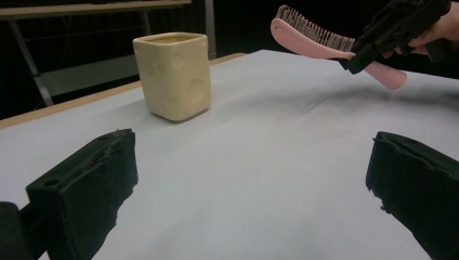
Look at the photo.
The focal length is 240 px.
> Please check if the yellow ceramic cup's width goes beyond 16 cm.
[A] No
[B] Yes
A
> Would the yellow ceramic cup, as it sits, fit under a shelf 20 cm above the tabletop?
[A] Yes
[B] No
A
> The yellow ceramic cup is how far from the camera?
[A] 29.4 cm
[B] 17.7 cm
A
